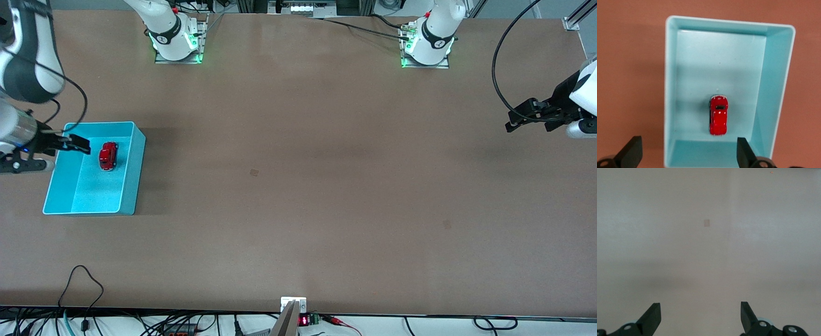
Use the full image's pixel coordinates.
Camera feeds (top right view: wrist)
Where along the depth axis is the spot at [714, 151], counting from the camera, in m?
0.420 m.
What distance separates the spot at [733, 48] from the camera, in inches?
15.9 in.
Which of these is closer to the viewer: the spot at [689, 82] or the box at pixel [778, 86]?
The box at pixel [778, 86].
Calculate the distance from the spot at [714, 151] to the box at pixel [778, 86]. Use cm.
22.6 cm.
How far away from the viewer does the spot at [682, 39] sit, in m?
0.389 m.
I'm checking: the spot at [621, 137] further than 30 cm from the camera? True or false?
True.
